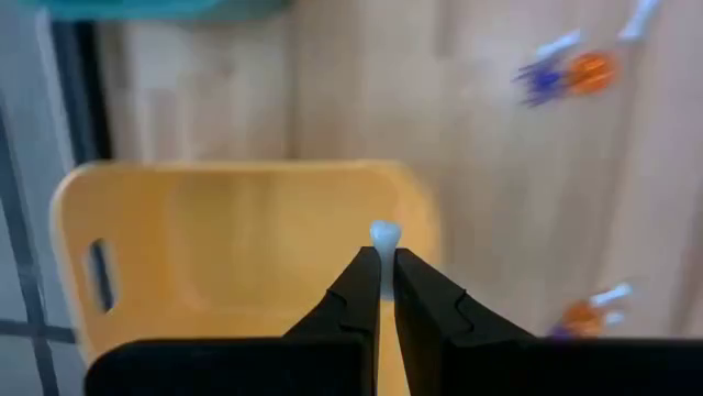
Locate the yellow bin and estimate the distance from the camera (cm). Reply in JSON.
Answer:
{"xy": [219, 257], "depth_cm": 27.0}

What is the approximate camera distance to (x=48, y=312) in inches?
53.60

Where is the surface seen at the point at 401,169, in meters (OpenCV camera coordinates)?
(0.032, -0.021, 0.243)

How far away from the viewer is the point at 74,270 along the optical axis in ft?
0.661

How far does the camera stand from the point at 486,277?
0.257 meters

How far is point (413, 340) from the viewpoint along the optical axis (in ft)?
0.255

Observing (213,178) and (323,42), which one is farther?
(213,178)

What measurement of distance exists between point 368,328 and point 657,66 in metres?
0.255

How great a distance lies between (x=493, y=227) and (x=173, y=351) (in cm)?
24.1

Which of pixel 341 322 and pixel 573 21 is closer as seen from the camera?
pixel 341 322

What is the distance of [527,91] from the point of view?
0.727 feet

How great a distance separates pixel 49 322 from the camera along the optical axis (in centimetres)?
137.5

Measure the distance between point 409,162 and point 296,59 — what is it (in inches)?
3.97

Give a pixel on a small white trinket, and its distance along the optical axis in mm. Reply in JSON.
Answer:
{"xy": [383, 233], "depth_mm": 107}

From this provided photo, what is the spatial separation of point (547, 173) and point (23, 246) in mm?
1718

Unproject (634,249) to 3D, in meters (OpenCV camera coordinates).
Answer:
(0.190, 0.032, 0.239)

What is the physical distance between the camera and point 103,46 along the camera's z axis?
244mm

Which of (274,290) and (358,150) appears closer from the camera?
(358,150)

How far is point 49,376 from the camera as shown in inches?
57.12
